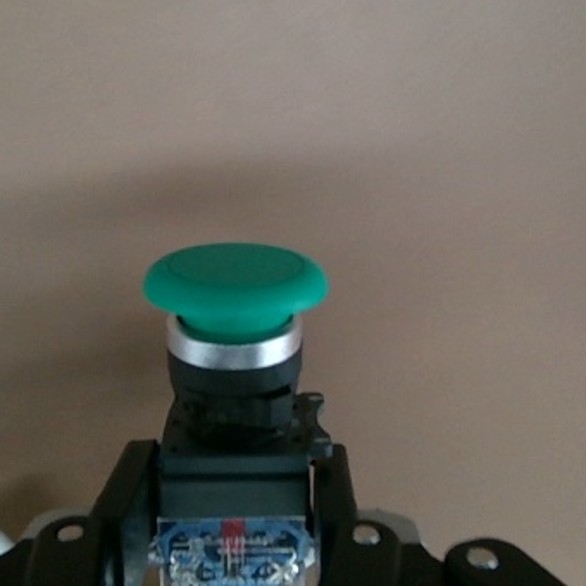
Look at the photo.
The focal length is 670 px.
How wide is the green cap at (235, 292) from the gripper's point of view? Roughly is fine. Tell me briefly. Probably around 4 centimetres.
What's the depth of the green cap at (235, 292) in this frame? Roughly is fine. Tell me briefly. About 14 centimetres.
